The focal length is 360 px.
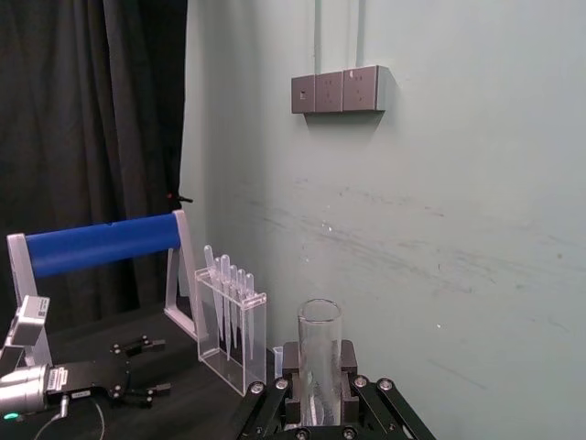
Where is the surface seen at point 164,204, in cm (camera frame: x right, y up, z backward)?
(-38.4, 6.1, -104.7)

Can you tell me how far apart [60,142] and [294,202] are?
2.336 ft

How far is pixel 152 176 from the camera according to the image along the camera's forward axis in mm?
992

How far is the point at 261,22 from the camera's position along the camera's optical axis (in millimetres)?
1010

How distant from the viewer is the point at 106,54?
94.1cm

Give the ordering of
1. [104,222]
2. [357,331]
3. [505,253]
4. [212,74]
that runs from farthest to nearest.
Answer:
[212,74]
[104,222]
[357,331]
[505,253]

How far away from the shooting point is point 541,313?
58.1cm

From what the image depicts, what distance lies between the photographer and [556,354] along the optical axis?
0.57 meters

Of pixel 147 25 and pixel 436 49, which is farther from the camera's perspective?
pixel 147 25

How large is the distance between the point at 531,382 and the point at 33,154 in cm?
137.4

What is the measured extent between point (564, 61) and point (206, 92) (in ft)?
3.56

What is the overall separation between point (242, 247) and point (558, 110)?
97.0 cm

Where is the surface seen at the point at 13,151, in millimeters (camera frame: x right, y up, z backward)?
(-840, 220, -1059)

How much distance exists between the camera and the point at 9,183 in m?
1.08

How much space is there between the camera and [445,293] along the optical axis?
70.6 cm

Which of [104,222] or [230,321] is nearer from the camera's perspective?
[230,321]

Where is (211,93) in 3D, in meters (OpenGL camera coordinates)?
(-0.304, 0.471, -1.276)

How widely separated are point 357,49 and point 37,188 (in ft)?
3.37

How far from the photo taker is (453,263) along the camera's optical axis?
2.244 feet

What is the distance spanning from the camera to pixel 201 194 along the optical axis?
1.44 meters

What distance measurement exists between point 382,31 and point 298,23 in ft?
0.87

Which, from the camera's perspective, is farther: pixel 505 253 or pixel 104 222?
pixel 104 222

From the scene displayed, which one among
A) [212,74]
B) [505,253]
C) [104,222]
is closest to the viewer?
[505,253]
